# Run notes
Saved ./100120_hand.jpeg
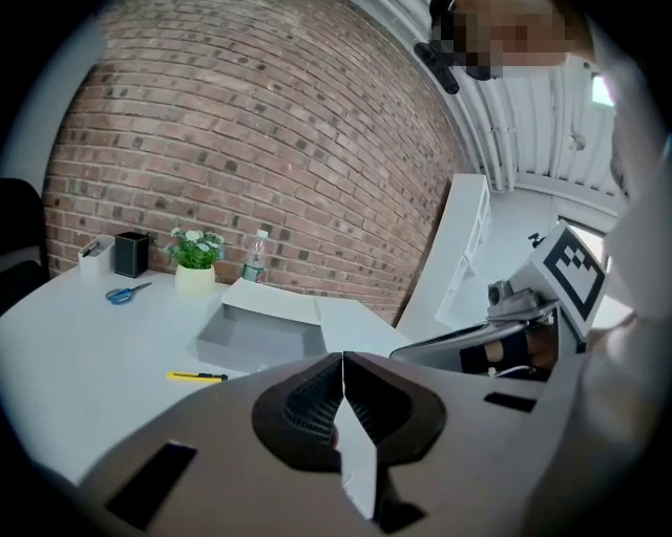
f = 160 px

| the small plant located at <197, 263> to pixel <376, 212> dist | 0.802 metres |
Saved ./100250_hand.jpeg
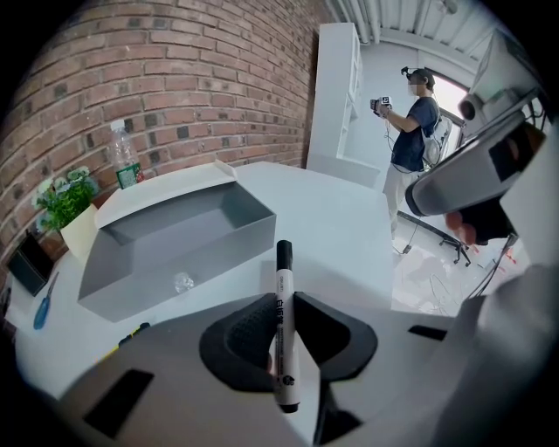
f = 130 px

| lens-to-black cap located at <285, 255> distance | 0.133 metres |
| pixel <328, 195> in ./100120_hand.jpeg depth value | 0.632 metres |
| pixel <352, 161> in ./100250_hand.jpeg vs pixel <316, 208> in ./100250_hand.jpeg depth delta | 0.628 metres |
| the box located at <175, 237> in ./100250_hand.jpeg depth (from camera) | 0.174 metres |
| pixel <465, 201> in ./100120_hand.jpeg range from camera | 0.947 metres |
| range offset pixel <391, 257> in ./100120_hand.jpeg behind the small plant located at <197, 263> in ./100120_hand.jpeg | 0.629 metres |
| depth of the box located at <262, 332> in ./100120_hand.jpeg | 0.348 metres |
